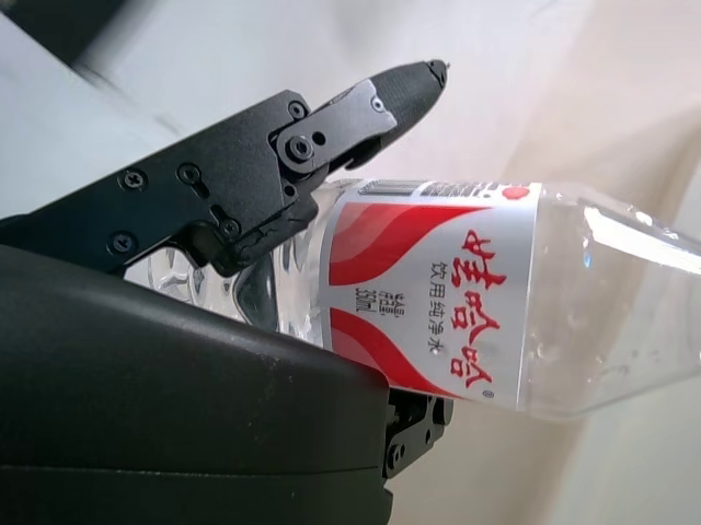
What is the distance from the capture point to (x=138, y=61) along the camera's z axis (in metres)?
0.15

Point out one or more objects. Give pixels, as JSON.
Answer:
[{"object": "bottle", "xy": [460, 306]}]

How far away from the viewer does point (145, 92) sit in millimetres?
155

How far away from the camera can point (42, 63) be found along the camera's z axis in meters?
0.13

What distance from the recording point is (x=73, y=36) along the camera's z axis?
0.13 m

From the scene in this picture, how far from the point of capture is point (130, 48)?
14.5 centimetres

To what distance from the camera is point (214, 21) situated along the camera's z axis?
16.6 cm

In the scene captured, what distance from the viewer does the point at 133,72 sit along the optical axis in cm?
14.9

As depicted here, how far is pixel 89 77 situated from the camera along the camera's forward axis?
0.453 ft
